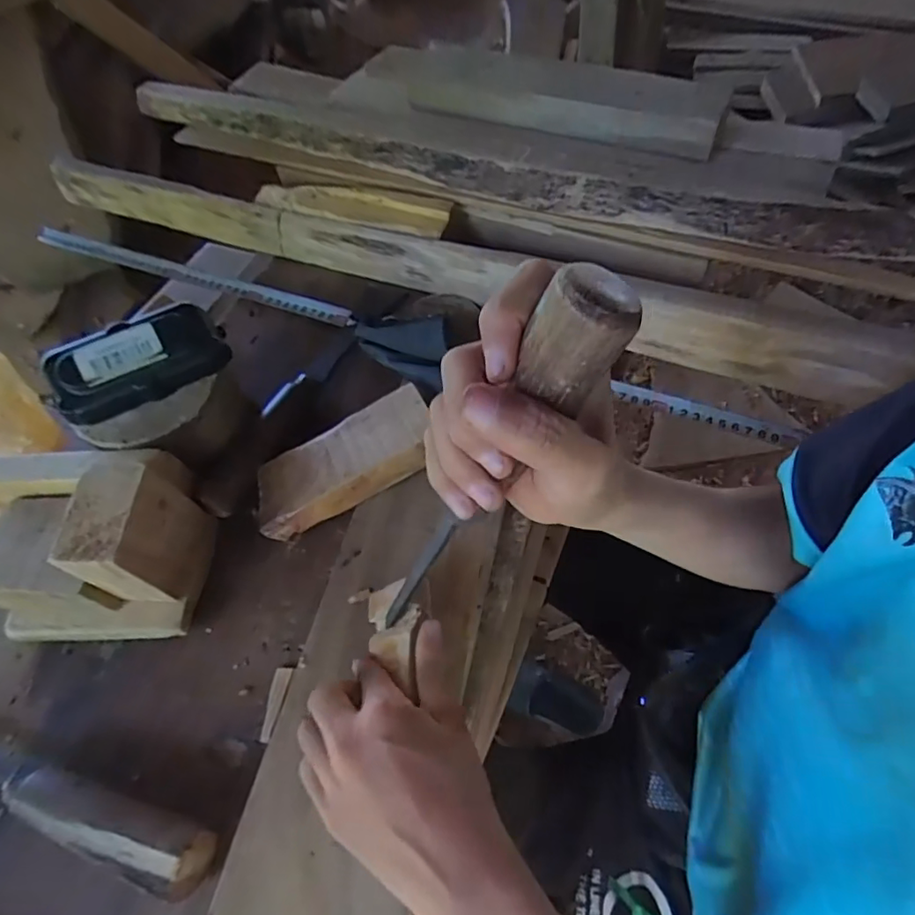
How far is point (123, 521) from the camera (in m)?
0.323
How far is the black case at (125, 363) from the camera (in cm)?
37.2
